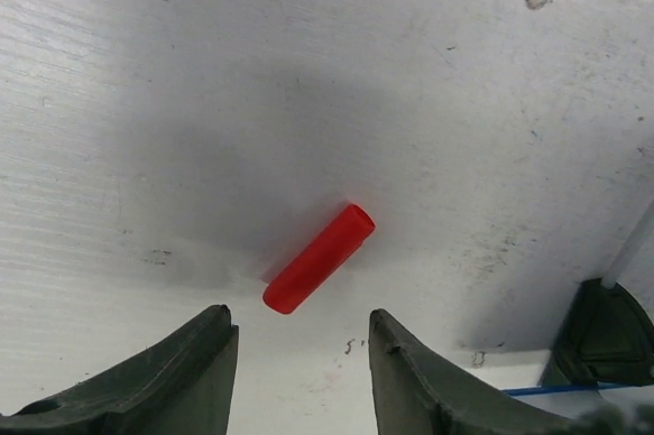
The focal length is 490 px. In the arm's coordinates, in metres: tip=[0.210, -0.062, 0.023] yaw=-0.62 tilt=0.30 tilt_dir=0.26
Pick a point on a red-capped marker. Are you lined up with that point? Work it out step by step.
Red-capped marker: pixel (347, 232)
Where the gripper would land: (293, 292)
Offset right in the picture ≈ 0.018 m
Offset up in the picture ≈ 0.020 m
Picture right, in the arm's axes = (cos(yaw), sin(yaw)) = (cos(-0.62), sin(-0.62)) = (0.814, -0.581)
Picture up, in the arm's axes = (-sin(yaw), cos(yaw)) = (0.581, 0.814)
Move = offset right × picture right + offset up × picture up = 0.018 × (0.814, -0.581) + 0.020 × (0.581, 0.814) = (0.026, 0.006) m
New position = tip + move = (0.210, -0.062) + (0.026, 0.006) = (0.236, -0.056) m
Distance to move = √(0.026² + 0.006²) = 0.027 m
Lined up (within 0.02 m)? 0.027 ≥ 0.02, so no
